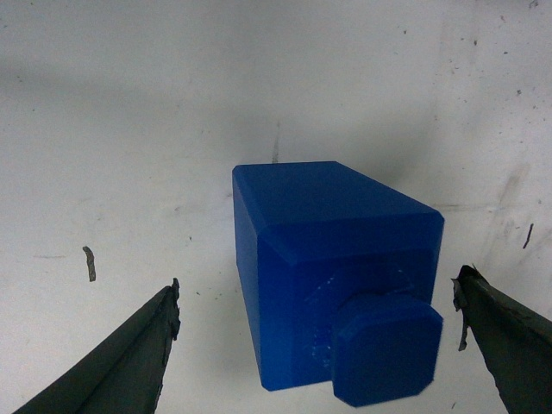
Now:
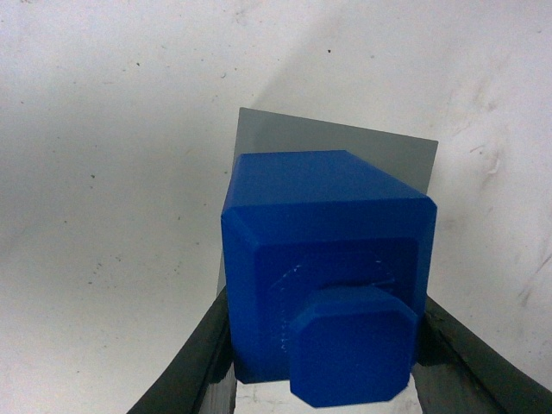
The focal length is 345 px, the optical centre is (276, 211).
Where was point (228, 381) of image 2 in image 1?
on the gripper
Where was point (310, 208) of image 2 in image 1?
moved
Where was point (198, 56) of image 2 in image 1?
out of view
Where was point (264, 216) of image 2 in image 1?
moved
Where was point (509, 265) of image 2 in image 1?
out of view
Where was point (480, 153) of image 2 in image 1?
out of view
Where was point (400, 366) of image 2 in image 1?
on the gripper
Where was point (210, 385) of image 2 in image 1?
on the gripper
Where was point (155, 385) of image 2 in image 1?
on the gripper
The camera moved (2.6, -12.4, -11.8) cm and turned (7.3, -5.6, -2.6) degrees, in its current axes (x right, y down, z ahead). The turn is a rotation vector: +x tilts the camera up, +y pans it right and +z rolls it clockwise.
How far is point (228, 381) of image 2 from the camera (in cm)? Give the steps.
In image 1: it moves with the camera, so can't triangulate
Depth: about 8.1 cm
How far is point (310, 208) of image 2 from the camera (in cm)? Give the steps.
In image 1: it moved, so can't triangulate
Depth: about 7.1 cm
